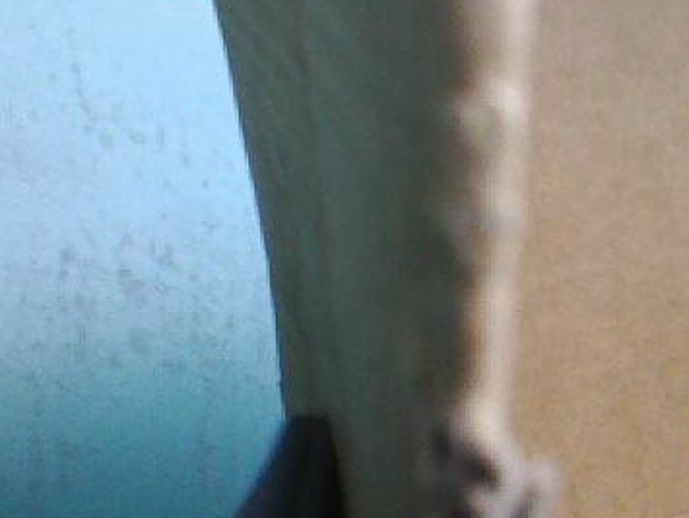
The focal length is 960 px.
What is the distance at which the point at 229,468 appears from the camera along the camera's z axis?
33.0cm

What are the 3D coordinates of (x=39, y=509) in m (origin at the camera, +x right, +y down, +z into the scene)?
(-0.092, 0.076, 0.297)

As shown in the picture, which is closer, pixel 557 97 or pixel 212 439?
pixel 557 97

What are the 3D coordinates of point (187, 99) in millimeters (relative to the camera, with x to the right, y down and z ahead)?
(-61, -62, 375)

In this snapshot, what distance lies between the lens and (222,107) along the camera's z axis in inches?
15.04

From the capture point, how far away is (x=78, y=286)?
12.90 inches

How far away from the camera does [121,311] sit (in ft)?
1.088

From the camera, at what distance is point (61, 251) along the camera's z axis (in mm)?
329

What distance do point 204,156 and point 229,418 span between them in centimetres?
10.2

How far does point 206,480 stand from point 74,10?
0.182 meters

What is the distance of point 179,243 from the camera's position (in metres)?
0.352

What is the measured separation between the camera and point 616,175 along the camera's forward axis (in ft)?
0.554

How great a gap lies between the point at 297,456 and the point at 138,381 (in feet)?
0.761

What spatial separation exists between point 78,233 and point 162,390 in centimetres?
6.2

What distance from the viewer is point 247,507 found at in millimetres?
93

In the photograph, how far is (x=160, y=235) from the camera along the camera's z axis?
1.144ft

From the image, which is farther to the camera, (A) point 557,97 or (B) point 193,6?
(B) point 193,6

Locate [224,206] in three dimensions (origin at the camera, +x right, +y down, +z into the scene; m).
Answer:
(-0.046, -0.020, 0.367)

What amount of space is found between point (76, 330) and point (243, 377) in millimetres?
60

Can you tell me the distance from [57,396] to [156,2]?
0.542ft
